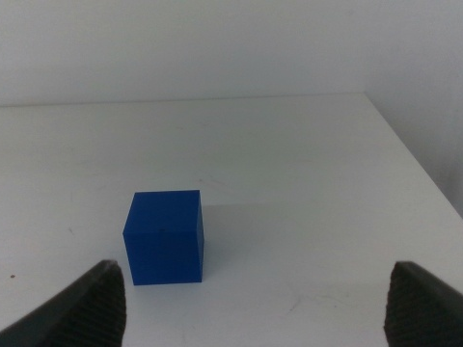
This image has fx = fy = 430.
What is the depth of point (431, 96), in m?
0.64
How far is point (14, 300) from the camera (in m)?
0.31
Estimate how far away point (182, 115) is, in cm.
59.0
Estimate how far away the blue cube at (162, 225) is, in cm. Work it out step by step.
Real size ≈ 6.9 cm
Endpoints: (161, 191), (165, 283)
Size in pixels = √((165 − 161)² + (283 − 191)²) = 92 px
Distance from the camera = focal length × real size / size in pixels = 430 × 6.9 / 92 = 32.2 cm
